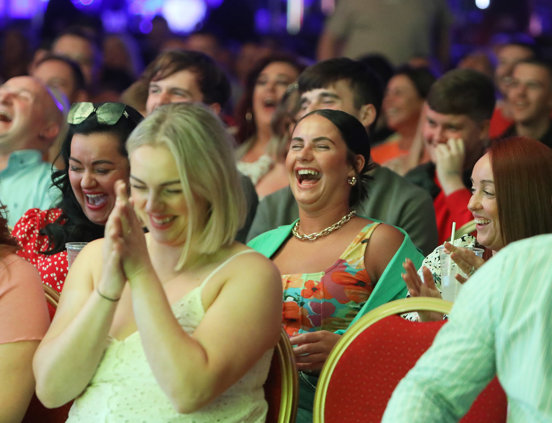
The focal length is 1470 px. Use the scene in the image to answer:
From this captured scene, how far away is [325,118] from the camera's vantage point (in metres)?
4.81

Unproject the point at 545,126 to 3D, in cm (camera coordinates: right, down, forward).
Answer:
(151, -48, 823)

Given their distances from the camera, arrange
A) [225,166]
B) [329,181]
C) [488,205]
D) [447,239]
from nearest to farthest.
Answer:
1. [225,166]
2. [488,205]
3. [329,181]
4. [447,239]

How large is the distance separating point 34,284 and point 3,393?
1.05 ft

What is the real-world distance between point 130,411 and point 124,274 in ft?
0.99

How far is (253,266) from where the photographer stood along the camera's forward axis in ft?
10.1

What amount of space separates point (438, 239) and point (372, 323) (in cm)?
264

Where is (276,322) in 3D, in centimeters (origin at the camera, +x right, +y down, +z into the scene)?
(0, 23, 305)

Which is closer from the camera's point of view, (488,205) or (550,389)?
(550,389)

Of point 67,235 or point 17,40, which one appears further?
point 17,40

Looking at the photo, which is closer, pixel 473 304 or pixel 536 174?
pixel 473 304

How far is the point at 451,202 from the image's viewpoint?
6.15 meters

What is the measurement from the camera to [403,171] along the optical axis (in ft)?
26.4

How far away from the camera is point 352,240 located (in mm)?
4590

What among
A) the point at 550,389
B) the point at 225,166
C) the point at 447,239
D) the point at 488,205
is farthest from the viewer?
the point at 447,239

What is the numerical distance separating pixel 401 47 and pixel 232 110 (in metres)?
1.98

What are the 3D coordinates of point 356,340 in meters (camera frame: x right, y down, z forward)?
(0.18, 0.28, 3.22)

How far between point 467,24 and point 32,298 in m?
12.9

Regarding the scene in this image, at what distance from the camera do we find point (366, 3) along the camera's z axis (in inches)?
419

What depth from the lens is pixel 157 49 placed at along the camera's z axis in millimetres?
14937

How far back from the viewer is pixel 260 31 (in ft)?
56.0

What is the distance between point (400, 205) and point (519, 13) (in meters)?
9.95

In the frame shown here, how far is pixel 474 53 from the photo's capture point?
14.1 meters
